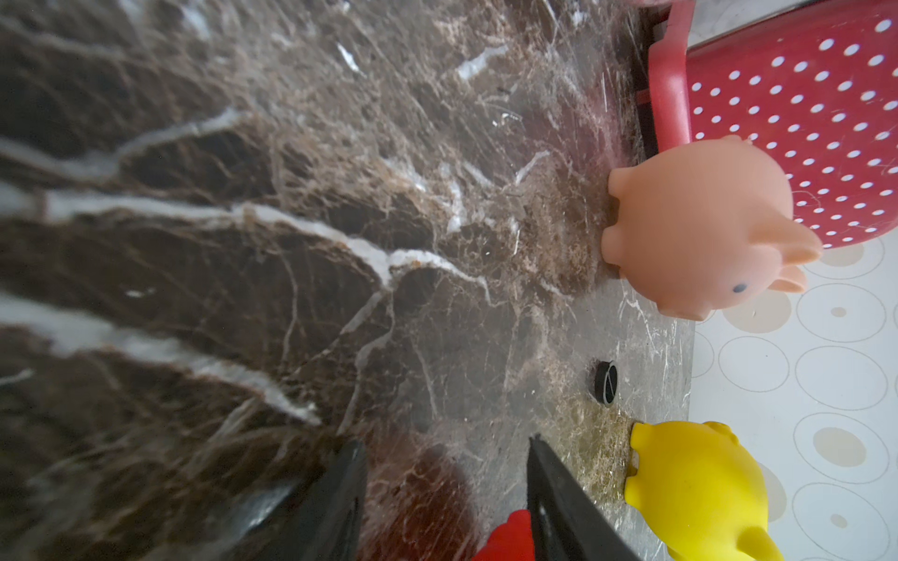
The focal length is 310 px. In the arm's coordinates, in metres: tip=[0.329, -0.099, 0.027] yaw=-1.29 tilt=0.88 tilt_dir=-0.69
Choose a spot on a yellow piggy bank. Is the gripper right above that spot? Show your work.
Yellow piggy bank: at (697, 489)
Spot straight below the gripper: (400, 432)
Offset right in the picture ≈ 0.288 m
Offset up in the picture ≈ -0.129 m
Picture right, in the arm's axes = (cos(yaw), sin(yaw)) = (cos(-1.29), sin(-1.29)) = (0.277, -0.961)
Picture up, in the arm's axes = (-sin(yaw), cos(yaw)) = (0.961, 0.277)
Move = offset right × picture right + offset up × picture up = 0.288 × (0.277, -0.961) + (-0.129) × (0.961, 0.277) = (-0.044, -0.313) m
Goal = tip + move = (0.329, -0.099) + (-0.044, -0.313) = (0.285, -0.412) m
Length of the move = √((-0.044)² + (-0.313)²) = 0.316 m
Lined up (within 0.02 m)? 0.316 ≥ 0.02, so no
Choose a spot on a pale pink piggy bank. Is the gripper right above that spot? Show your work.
Pale pink piggy bank: at (706, 240)
Spot straight below the gripper: (400, 432)
Offset right in the picture ≈ 0.188 m
Offset up in the picture ≈ 0.071 m
Picture right, in the arm's axes = (cos(yaw), sin(yaw)) = (cos(-1.29), sin(-1.29)) = (0.277, -0.961)
Picture up, in the arm's axes = (-sin(yaw), cos(yaw)) = (0.961, 0.277)
Move = offset right × picture right + offset up × picture up = 0.188 × (0.277, -0.961) + 0.071 × (0.961, 0.277) = (0.120, -0.161) m
Goal = tip + move = (0.329, -0.099) + (0.120, -0.161) = (0.449, -0.260) m
Length of the move = √(0.120² + (-0.161)²) = 0.201 m
Lined up (within 0.02 m)? 0.201 ≥ 0.02, so no
